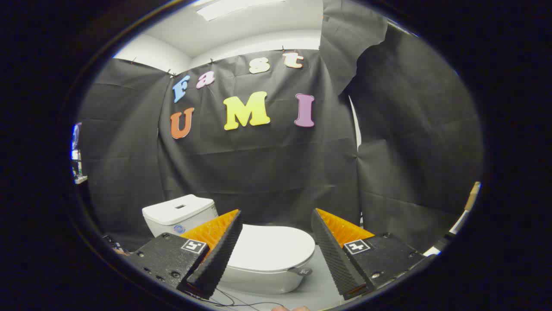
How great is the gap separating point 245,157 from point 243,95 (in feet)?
2.06

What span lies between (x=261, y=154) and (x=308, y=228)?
84.5 cm

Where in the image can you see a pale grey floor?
(319, 287)

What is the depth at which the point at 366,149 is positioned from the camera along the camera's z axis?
2.499 ft

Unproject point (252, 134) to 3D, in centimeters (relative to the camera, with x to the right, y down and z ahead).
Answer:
(-22.3, -20.8, 108.9)

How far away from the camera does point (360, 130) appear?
818 mm

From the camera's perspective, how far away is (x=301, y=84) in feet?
3.35

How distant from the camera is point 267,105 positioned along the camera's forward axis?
1063mm

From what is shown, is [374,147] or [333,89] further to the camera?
[333,89]

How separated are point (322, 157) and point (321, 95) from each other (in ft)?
1.91

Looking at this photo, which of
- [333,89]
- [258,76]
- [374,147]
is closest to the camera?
[374,147]

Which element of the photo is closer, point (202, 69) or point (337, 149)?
point (337, 149)

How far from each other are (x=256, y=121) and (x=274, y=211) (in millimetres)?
866

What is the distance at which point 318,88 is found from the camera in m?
1.00

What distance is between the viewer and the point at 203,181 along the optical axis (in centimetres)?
115.2

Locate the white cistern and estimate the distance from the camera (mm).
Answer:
(179, 215), 387 mm

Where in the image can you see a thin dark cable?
(241, 301)

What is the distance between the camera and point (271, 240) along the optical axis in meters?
0.51

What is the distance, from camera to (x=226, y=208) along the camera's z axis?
1140 millimetres

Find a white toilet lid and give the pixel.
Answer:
[271, 248]

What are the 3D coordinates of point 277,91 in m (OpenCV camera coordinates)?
(-0.020, -0.628, 1.037)
